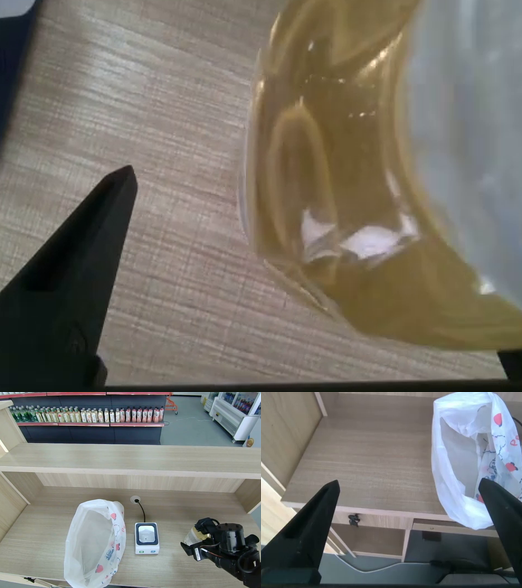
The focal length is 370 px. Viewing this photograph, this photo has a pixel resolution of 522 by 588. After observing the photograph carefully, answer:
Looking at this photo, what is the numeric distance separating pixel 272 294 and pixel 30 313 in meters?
0.131

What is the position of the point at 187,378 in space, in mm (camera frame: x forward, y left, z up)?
(181, 37, -91)

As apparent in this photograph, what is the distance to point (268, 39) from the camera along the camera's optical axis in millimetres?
189

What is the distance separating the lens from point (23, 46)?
0.570ft

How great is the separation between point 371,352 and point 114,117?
179 mm

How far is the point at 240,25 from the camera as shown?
0.615 ft

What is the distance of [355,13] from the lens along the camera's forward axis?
192mm

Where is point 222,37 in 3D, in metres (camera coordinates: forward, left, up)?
(0.186, 0.020, 0.081)

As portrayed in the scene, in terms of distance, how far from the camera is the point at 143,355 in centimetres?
17.9

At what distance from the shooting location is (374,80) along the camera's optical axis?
0.616ft

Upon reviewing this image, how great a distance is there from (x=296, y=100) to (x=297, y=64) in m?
0.019

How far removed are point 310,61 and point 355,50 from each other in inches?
0.94

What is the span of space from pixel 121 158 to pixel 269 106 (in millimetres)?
79

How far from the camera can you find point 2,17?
159 millimetres

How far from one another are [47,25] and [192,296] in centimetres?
15.4

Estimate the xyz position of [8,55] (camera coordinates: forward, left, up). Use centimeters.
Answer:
(16.7, 11.9, 6.6)

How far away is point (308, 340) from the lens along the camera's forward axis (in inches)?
7.47

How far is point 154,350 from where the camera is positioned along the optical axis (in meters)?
0.180
